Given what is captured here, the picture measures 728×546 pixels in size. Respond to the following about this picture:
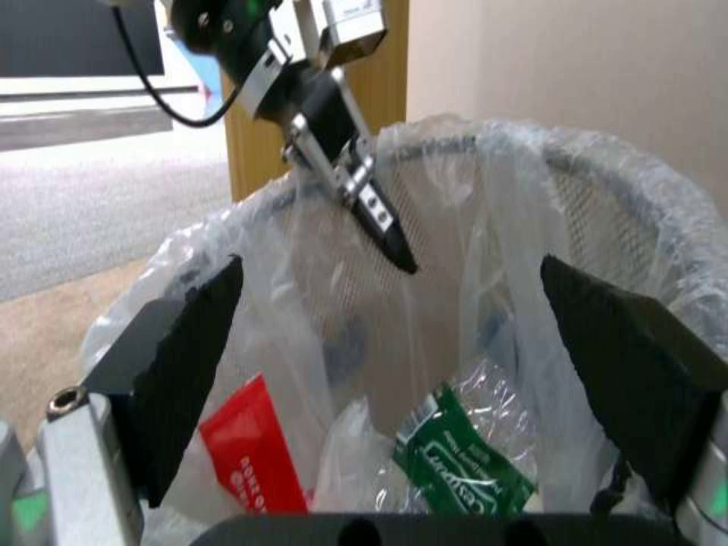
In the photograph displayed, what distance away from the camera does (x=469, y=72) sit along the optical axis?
35.54 inches

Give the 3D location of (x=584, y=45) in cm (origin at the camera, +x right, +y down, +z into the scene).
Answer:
(42.9, -32.6, 71.3)

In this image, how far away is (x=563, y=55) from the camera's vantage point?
29.28 inches

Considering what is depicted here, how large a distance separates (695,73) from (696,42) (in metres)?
0.035

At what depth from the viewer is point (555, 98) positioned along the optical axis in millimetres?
773

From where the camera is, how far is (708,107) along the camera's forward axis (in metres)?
0.609

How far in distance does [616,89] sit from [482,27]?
30.5cm

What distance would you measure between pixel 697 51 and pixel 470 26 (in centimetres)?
43.0

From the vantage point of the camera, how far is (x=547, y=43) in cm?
76.1

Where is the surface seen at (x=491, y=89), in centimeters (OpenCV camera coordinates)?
(30.3, -32.1, 87.1)

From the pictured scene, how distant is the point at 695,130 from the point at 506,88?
1.152 ft

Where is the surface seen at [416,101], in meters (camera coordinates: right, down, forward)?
(0.148, -0.353, 1.030)

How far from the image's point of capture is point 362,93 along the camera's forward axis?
2.257 ft

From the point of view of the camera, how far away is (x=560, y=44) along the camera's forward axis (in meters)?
0.744

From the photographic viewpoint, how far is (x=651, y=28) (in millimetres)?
636

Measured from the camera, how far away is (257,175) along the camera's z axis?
0.566 meters
